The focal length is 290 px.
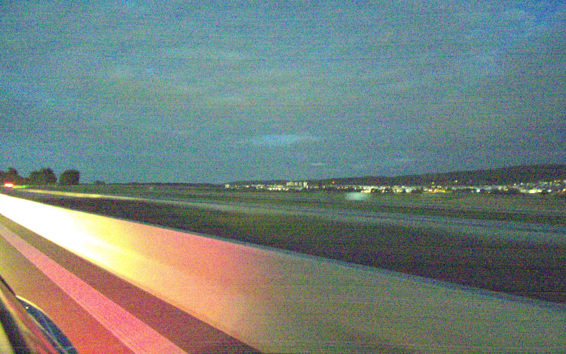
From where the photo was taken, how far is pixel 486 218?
56.7 ft

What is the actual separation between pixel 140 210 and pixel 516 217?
19.1m

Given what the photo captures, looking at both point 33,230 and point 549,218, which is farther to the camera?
point 549,218

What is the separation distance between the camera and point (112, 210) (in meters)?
8.14

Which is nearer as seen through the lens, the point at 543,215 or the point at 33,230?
the point at 33,230

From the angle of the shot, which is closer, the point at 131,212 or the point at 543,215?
the point at 131,212

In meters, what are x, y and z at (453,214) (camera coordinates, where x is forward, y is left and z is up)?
(18.47, -10.96, -2.32)

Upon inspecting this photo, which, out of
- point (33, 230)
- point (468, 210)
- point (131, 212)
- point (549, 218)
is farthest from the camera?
point (468, 210)

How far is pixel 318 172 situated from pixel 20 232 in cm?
2312

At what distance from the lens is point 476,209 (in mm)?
17823

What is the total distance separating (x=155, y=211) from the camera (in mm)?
8163

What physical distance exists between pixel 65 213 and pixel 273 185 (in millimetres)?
6046

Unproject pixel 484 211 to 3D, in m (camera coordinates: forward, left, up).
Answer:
(17.53, -12.28, -2.06)

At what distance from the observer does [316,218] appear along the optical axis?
14726 mm

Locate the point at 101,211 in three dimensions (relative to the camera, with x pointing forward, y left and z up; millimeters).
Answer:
(8495, 5125, -982)

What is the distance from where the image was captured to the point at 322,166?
93.7ft

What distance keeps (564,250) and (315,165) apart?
26.2 meters

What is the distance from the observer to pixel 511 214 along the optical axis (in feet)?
55.2

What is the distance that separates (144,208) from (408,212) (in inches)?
676

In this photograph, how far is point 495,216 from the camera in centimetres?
1706

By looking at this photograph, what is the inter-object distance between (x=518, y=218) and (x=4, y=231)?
2293 centimetres

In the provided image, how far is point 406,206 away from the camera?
67.2 feet

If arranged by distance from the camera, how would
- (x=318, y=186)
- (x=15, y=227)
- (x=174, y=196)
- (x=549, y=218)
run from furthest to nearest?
(x=174, y=196)
(x=318, y=186)
(x=549, y=218)
(x=15, y=227)
